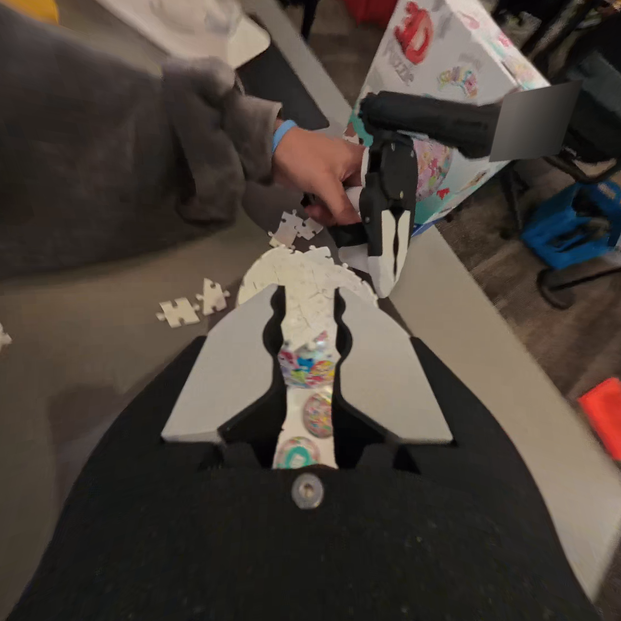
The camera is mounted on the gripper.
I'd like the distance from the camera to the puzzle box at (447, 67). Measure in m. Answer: 0.258 m.
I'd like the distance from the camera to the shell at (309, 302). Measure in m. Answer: 0.197 m.
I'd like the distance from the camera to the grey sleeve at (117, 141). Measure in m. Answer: 0.223 m.
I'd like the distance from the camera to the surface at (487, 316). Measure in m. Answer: 0.391 m.
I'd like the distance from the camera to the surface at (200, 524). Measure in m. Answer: 0.045 m.
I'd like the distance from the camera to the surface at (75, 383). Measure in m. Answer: 0.228 m.
